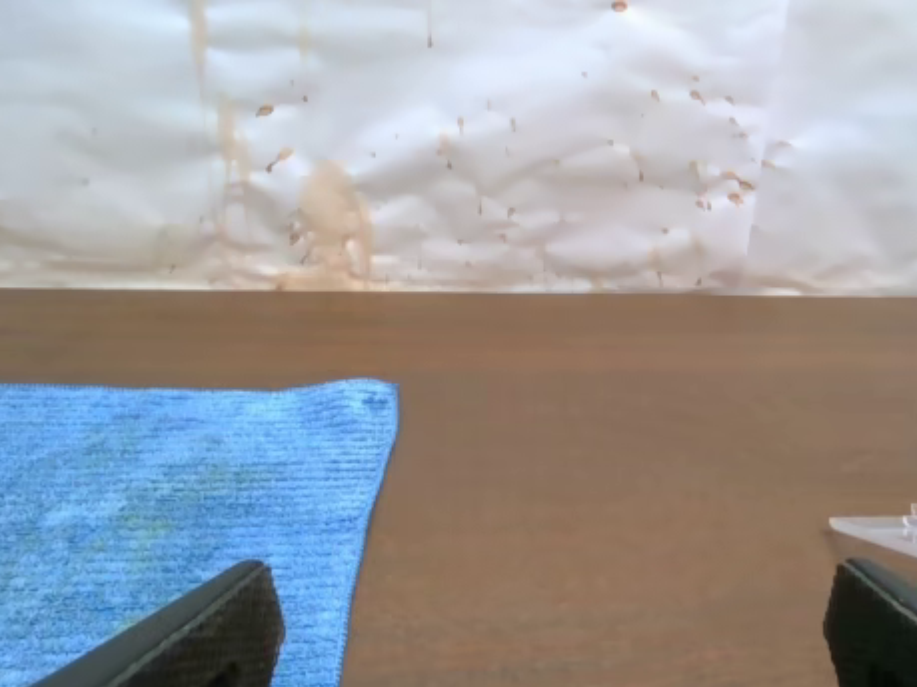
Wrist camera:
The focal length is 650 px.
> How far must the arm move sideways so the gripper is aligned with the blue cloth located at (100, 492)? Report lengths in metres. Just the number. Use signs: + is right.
-0.253
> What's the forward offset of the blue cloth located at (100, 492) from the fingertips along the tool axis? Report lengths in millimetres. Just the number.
196
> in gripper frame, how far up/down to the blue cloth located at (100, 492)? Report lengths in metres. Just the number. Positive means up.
-0.147
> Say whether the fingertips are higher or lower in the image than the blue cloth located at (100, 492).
lower
